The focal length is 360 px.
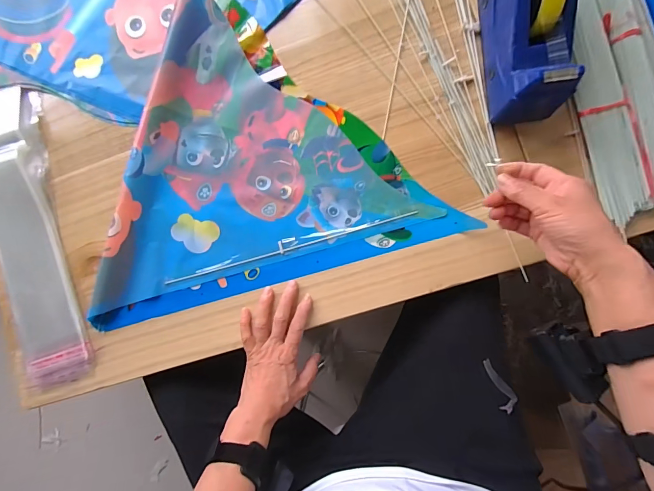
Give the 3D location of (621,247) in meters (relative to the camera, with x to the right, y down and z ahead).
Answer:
(0.239, 0.003, 0.321)

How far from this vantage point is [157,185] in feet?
1.660

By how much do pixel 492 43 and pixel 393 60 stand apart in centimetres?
11.8

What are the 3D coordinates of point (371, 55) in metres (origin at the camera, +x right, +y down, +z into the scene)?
(0.057, -0.257, 0.511)

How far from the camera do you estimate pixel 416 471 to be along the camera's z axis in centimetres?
41.8

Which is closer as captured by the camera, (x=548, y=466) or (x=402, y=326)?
(x=402, y=326)

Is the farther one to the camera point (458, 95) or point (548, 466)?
point (548, 466)

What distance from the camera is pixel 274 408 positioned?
0.428 metres

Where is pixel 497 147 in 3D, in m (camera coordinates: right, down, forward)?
(0.215, -0.124, 0.491)

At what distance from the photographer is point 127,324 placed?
0.509m

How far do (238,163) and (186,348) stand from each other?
0.917 feet

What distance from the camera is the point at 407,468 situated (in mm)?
422

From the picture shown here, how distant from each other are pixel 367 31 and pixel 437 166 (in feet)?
0.682

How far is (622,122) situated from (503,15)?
0.191 m

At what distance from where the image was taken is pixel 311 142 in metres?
0.507

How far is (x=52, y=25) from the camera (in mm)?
523

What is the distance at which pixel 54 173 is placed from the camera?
52.3 cm

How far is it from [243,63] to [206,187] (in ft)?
0.600

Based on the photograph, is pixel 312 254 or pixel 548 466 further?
pixel 548 466

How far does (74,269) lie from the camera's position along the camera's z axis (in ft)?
1.677

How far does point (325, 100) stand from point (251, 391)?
39.9cm
